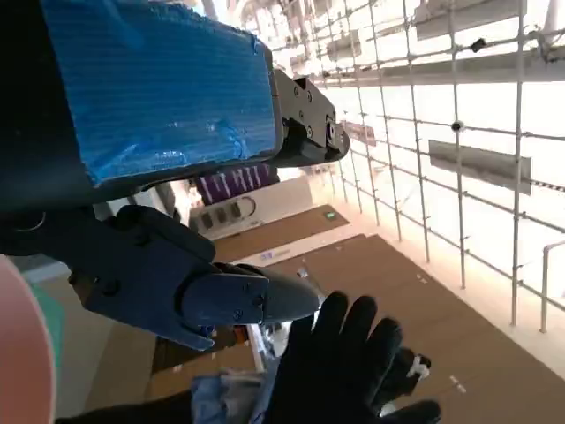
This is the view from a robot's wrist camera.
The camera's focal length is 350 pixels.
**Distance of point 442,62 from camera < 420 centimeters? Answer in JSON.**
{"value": true}

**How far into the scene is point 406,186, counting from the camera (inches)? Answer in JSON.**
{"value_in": 160.6}

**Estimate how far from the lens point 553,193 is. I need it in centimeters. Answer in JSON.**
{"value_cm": 243.8}

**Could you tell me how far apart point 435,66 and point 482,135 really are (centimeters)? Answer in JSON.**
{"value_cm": 74.1}

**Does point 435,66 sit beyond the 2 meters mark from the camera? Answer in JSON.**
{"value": true}

